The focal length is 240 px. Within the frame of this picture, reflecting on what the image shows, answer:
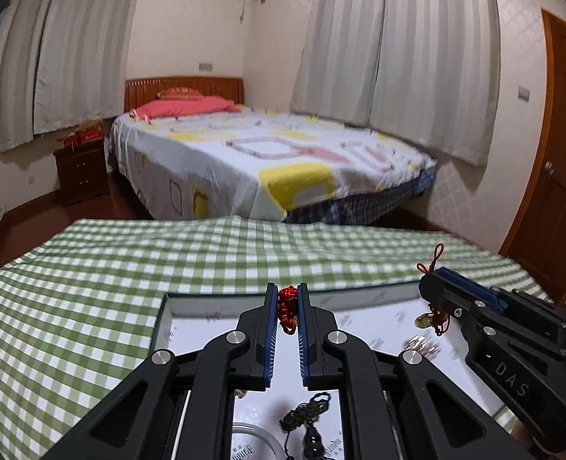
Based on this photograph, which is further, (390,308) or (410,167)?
(410,167)

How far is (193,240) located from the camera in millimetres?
364

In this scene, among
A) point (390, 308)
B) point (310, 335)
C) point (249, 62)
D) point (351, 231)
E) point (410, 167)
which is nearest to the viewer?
point (310, 335)

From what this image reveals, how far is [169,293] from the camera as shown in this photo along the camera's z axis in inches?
8.93

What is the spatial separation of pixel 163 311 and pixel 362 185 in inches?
26.52

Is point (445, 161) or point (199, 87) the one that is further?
point (199, 87)

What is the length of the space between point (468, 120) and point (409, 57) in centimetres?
57.4

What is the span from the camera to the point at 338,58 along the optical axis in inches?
58.65

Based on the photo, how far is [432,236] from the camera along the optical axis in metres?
0.507

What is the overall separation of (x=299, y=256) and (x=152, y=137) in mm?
901

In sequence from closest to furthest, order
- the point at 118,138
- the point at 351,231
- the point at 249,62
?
the point at 351,231
the point at 118,138
the point at 249,62

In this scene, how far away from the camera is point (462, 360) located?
196 mm

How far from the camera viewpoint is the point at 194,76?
204.5 centimetres

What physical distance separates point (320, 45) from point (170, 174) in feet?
5.664

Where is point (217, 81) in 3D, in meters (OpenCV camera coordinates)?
(-0.729, -1.627, 2.223)

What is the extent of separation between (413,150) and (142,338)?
162.3cm

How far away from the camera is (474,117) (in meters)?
1.003

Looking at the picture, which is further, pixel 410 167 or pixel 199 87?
pixel 199 87

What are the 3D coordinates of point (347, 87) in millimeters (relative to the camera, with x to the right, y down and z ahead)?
(480, -1072, 1543)

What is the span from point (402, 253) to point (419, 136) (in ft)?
4.205

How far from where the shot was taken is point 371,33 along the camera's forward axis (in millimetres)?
1217

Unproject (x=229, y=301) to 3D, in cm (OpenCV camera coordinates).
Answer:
(-5.6, 7.4, 24.0)

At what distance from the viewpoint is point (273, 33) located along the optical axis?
192.8cm
